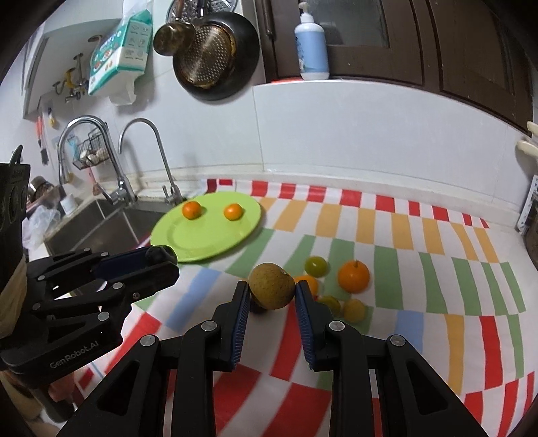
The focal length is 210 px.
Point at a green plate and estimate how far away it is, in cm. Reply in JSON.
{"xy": [204, 237], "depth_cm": 36.1}
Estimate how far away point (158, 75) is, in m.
0.39
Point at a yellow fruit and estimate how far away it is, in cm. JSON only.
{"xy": [271, 285], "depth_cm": 11.4}
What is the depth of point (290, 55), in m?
0.34
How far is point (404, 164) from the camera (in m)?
0.35
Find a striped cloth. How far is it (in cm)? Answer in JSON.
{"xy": [443, 287], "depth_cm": 21.1}
